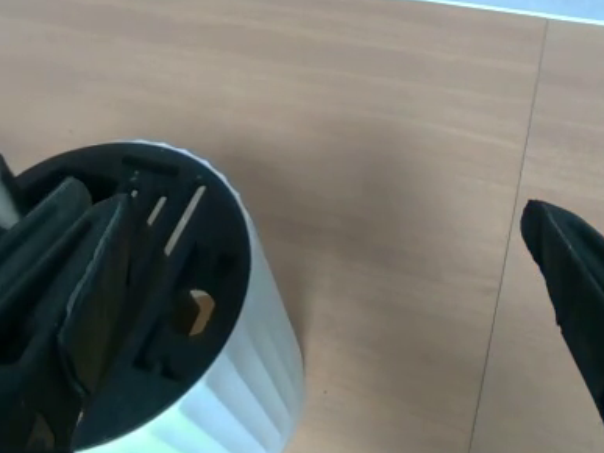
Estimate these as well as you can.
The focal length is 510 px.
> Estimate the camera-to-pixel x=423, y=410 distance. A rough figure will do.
0.38 metres
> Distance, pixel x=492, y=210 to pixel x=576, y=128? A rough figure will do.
0.14 metres
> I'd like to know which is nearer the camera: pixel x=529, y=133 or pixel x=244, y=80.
pixel x=529, y=133
